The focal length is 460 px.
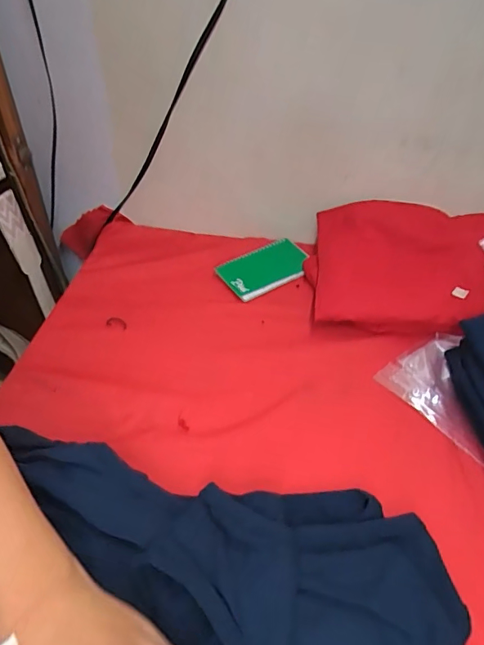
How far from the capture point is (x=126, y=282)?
684 millimetres

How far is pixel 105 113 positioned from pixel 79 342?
0.33 m

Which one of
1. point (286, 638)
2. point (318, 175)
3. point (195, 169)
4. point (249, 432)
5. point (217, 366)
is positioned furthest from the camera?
point (195, 169)

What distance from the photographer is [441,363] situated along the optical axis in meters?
0.57

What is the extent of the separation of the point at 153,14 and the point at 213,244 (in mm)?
336

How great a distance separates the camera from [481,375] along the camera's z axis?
0.49 metres

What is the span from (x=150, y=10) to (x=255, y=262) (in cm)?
34.5

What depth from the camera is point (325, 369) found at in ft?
1.82

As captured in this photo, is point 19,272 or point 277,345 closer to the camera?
point 277,345

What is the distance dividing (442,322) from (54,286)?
589 mm

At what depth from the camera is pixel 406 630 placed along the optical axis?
340 mm

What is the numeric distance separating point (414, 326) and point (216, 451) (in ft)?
0.98

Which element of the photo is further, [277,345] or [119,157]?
[119,157]

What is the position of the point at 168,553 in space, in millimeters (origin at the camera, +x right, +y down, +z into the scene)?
(-59, 186, 372)

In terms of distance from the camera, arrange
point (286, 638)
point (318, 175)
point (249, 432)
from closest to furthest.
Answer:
point (286, 638) → point (249, 432) → point (318, 175)

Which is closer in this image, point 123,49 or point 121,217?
point 123,49

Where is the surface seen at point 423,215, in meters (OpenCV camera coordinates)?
(0.260, -0.154, 0.661)

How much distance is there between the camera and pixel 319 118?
52.6 cm

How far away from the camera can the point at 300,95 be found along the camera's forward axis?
0.48m

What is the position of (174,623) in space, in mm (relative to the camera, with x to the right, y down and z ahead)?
(-51, 230, 351)

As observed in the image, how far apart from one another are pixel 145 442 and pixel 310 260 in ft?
1.20

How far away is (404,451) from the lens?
488 millimetres

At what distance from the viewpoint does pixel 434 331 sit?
22.96 inches
